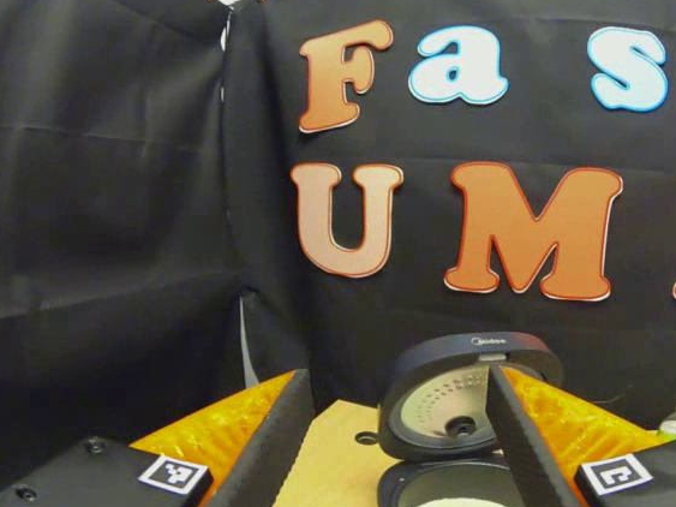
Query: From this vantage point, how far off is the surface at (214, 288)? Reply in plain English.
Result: The camera is 111.1cm from the surface at (214, 288).
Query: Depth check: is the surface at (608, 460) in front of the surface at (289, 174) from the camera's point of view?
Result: yes
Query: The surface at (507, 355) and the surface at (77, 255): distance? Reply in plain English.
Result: Around 83.7cm, point to point.
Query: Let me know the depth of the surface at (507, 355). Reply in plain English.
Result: I'd say 38.7cm.
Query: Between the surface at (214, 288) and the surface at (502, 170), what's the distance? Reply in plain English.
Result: Looks like 87.4cm.
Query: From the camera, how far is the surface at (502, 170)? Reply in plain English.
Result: Maybe 76.1cm.
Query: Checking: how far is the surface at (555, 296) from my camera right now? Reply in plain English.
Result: It's about 74.2cm away.
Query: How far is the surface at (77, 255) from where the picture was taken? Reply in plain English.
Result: I'd say 70.9cm.
